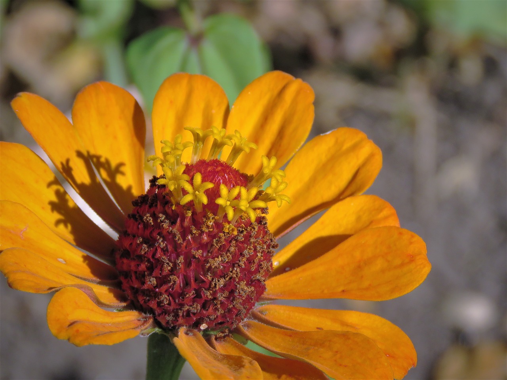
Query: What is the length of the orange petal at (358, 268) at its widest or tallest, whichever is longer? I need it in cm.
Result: 2
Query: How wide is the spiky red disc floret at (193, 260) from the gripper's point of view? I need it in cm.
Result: 2
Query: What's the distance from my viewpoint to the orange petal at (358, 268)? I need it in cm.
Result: 10
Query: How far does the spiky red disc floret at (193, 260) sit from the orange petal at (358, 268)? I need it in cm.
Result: 2
